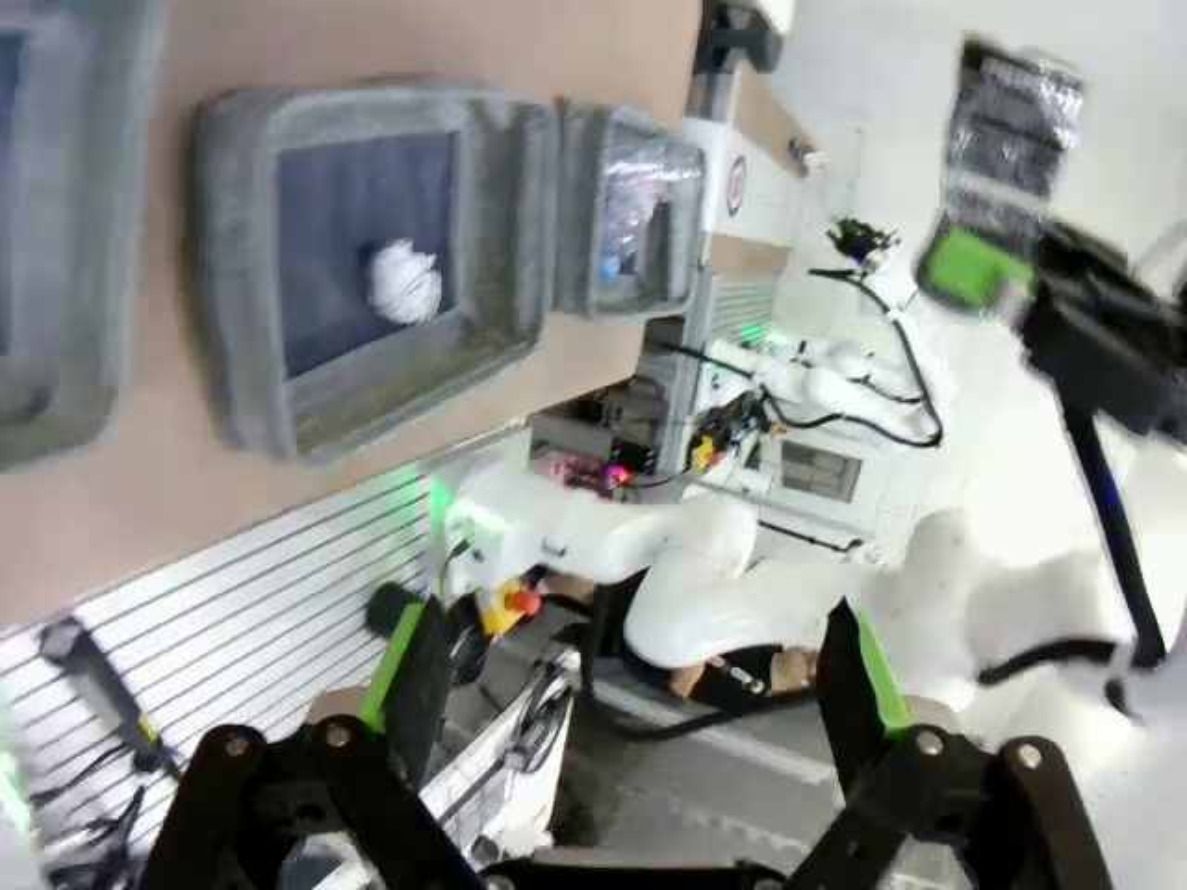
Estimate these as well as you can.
Would cropping away the left half of the photo leave the grey woven fabric bin seen at (306, 397) in it? -> no
Should I tell someone to clear more table space for the white tissue than for the grey woven fabric bin seen at (306, 397)? -> no
Which would less easily pass through a narrow gap, the grey woven fabric bin seen at (306, 397) or the white tissue? -> the grey woven fabric bin
Within the frame, could more equal-width items be lined up side by side to the left of the white tissue than to its right? -> no
If you covered the left half of this photo with your hand, would most of the white tissue still be visible? -> no
